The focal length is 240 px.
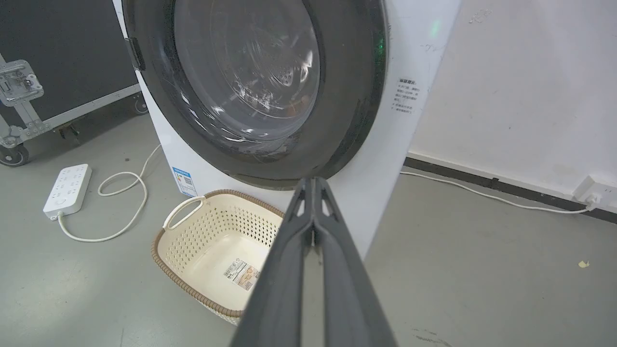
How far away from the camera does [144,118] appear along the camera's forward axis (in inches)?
48.37

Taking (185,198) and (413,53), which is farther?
(185,198)

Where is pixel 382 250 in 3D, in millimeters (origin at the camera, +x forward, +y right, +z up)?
(683, 217, -230)

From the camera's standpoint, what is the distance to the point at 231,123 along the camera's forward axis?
0.519 meters

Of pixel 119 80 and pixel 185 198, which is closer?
pixel 185 198

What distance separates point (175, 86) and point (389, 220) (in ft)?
2.295

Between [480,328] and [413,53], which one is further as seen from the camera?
[480,328]

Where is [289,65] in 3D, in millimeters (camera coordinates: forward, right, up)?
(408, -31, 184)

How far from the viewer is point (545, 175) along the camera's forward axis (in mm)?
795

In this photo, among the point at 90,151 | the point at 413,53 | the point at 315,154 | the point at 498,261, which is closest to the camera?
the point at 413,53

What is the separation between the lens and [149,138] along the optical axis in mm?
1085

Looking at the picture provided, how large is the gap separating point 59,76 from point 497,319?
1.596 meters

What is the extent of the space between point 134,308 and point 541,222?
124.3 cm

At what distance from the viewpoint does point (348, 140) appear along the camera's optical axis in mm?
357

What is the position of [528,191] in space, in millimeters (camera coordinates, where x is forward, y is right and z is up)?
(838, 815, -73)

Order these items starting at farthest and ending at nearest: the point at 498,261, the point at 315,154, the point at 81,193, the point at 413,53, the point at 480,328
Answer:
the point at 81,193 > the point at 498,261 > the point at 480,328 > the point at 315,154 > the point at 413,53

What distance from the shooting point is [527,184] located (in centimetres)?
82.4

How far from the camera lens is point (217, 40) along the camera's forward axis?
442 millimetres

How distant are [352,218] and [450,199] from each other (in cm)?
54.1

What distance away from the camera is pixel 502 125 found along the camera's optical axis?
76.2cm

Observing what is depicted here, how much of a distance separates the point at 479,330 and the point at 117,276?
2.919 feet

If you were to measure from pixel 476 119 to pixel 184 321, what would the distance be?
1.025 meters

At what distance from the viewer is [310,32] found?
1.135ft
